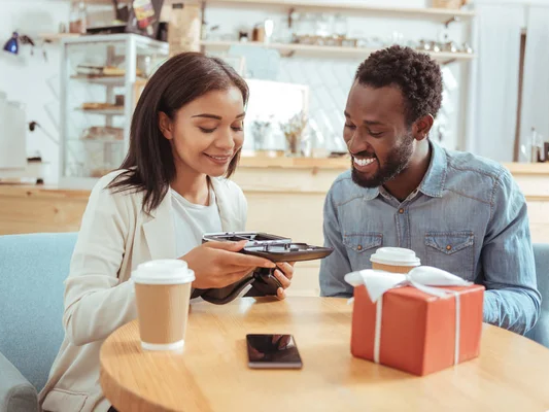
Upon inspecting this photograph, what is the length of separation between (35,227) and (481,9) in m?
5.22

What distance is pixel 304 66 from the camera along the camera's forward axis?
669 centimetres

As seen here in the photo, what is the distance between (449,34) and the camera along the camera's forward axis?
6.78 metres

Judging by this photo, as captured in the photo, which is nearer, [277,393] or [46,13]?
[277,393]

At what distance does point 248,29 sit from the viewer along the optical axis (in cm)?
649

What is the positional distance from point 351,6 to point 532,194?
3328 mm

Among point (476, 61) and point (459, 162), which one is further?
point (476, 61)

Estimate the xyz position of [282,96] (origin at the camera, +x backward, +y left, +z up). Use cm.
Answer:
(-504, -7, 88)

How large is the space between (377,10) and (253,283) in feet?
17.8

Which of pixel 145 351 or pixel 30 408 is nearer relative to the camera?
pixel 145 351

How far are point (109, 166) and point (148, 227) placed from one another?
131 inches

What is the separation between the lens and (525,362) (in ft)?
3.37

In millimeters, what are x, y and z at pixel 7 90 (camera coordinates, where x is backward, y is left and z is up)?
(-6208, 2618, 1137)

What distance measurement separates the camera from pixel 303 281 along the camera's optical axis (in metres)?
3.40

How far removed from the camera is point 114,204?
1456 millimetres

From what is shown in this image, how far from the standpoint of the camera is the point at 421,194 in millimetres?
1730

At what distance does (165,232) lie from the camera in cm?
150

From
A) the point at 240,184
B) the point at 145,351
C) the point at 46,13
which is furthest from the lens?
the point at 46,13

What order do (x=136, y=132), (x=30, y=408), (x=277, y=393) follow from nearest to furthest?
(x=277, y=393) < (x=30, y=408) < (x=136, y=132)

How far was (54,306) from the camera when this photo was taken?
1.74 m

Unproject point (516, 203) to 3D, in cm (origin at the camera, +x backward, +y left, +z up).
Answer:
(-170, -66, 1)

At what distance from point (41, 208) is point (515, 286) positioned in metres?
3.03

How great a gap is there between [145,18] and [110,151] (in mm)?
1016
